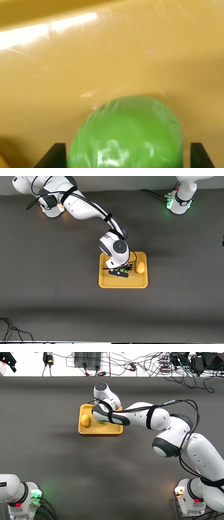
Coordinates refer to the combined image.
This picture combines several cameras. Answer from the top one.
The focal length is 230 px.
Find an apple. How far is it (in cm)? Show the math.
Location: (123, 157)
Edges: (68, 154), (183, 154)
Size in pixels = 183 − 68 = 115 px
Physical size ≈ 6.2 cm
Depth = focal length × physical size / size in pixels = 230 × 6.2 / 115 = 12.4 cm
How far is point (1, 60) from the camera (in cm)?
17.5
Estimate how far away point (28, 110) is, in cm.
17.9
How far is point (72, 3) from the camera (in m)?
0.162
